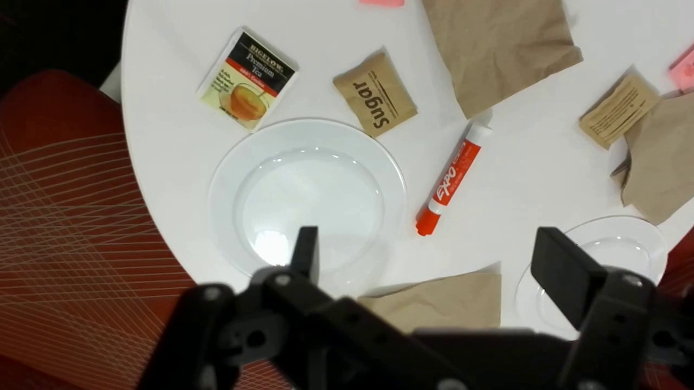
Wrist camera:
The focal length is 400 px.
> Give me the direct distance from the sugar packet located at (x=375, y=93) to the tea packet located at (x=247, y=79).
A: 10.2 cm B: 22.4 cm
A
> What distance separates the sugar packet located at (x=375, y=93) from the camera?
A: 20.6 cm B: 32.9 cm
B
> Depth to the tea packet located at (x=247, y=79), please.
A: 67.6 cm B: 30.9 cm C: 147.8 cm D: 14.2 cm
B
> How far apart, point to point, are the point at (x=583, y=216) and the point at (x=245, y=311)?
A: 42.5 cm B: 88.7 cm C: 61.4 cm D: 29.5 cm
A
